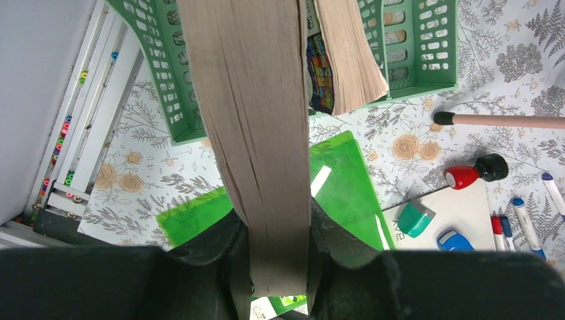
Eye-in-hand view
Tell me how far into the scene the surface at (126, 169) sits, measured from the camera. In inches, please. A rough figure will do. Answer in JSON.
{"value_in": 16}
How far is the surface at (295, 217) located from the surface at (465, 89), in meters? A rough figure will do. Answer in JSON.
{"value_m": 0.43}
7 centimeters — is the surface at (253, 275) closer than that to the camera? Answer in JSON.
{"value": false}
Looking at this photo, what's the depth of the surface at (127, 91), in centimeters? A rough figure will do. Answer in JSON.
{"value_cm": 38}
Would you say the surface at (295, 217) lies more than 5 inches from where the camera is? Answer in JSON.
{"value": false}
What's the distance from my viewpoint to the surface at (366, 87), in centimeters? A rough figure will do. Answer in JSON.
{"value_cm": 19}
